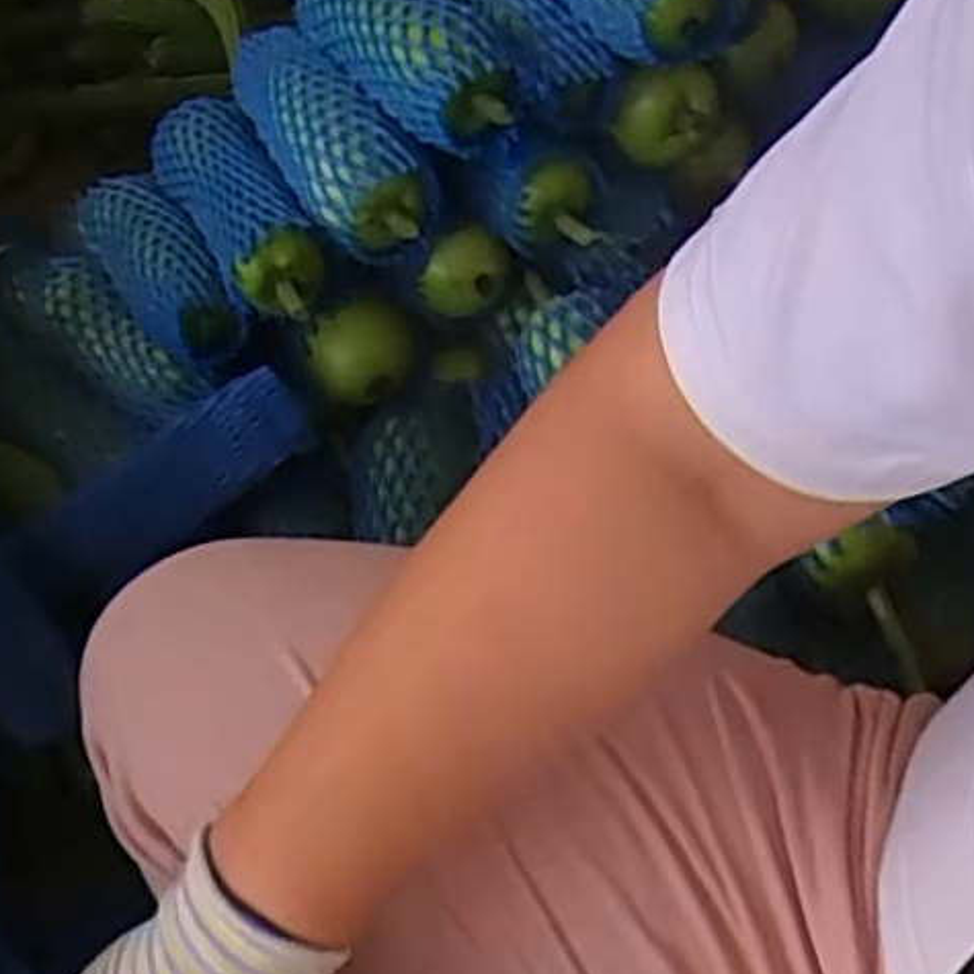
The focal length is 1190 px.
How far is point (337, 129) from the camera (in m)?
0.693
